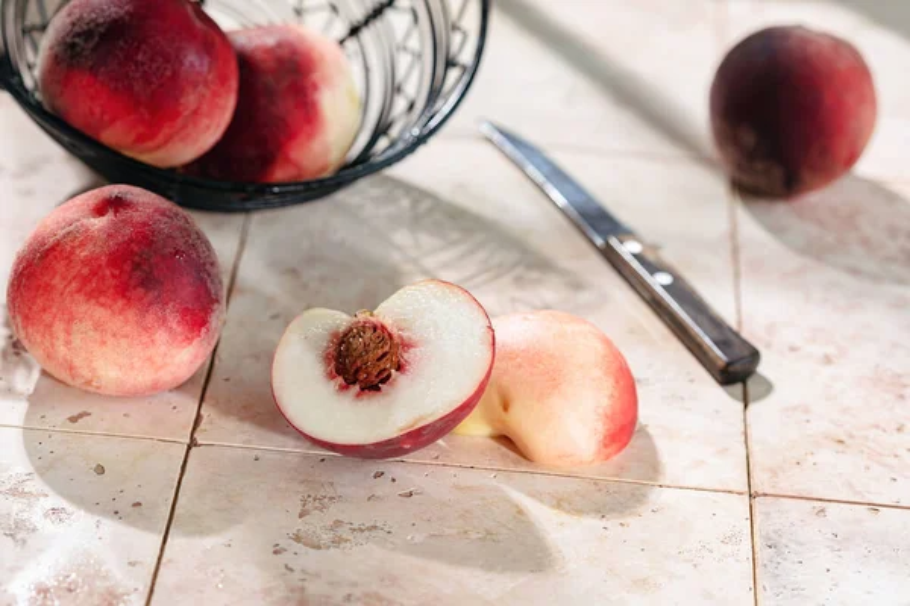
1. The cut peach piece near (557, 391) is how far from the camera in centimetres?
58.1 cm
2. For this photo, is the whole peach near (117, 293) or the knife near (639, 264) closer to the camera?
The whole peach
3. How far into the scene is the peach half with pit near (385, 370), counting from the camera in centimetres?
56.9 cm
